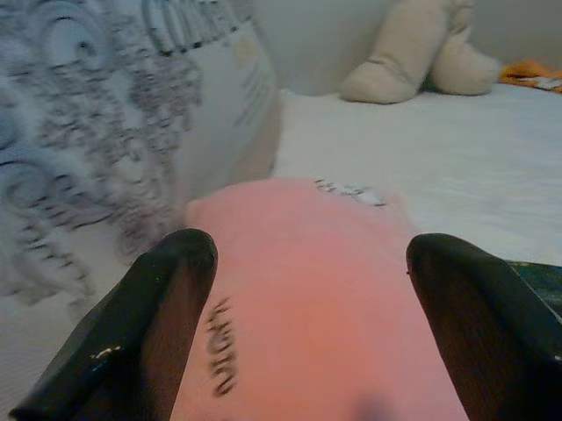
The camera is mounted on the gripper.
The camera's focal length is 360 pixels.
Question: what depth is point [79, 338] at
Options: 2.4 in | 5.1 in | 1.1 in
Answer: 2.4 in

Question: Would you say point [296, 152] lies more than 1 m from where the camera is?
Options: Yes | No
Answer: No

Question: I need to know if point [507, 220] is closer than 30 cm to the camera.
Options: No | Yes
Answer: No

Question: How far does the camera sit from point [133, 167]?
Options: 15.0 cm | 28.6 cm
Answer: 28.6 cm

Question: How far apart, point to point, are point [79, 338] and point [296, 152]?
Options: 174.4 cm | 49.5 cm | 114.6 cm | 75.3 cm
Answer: 75.3 cm

